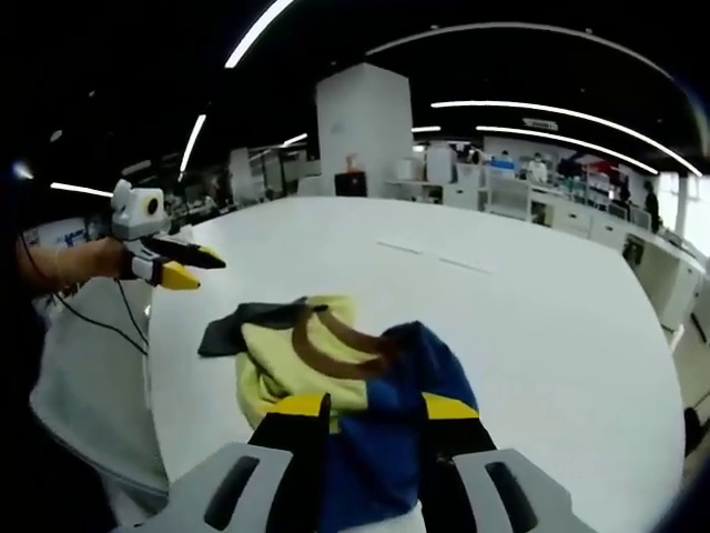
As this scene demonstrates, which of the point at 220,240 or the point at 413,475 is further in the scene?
the point at 220,240

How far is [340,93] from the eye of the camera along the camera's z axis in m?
2.523

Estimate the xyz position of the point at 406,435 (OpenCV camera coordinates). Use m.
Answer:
(0.031, 0.120, 0.159)

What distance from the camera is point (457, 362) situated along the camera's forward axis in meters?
0.196

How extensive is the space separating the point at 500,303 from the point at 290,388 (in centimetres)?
31.2

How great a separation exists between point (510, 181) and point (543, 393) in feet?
7.332

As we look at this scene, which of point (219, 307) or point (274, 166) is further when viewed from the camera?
point (274, 166)

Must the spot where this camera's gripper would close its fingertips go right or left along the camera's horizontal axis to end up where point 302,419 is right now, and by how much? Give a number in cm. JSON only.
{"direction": "left", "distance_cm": 3.8}

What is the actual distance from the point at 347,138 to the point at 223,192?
3314 millimetres

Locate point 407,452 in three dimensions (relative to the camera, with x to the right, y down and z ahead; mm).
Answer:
(30, 126, 143)

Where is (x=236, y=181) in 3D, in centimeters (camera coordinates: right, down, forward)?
(-296.8, -234.4, 439.3)

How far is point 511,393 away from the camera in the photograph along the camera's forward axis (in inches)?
7.47

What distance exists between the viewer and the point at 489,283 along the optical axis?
14.85 inches

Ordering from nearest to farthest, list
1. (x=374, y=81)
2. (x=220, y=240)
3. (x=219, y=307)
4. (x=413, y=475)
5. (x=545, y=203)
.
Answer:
(x=413, y=475) < (x=219, y=307) < (x=220, y=240) < (x=545, y=203) < (x=374, y=81)

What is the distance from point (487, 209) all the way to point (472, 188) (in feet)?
0.851

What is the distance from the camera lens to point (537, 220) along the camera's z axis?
70.37 inches

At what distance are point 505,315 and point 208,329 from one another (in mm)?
458

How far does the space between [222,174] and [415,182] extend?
4.317 meters

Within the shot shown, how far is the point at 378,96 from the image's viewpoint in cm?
253.6

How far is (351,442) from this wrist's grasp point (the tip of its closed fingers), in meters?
0.075

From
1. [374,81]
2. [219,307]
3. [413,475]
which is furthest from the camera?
[374,81]

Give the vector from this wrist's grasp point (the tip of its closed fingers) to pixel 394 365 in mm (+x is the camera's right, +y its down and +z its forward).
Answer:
(12, 16, 70)

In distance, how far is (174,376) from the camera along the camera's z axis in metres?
0.227

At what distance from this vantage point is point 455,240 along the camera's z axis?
1.856 ft

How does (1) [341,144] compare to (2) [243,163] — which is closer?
(1) [341,144]

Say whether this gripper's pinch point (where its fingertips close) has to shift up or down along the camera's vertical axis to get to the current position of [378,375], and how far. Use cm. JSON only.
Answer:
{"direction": "down", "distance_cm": 2.4}

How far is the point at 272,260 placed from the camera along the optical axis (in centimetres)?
55.2
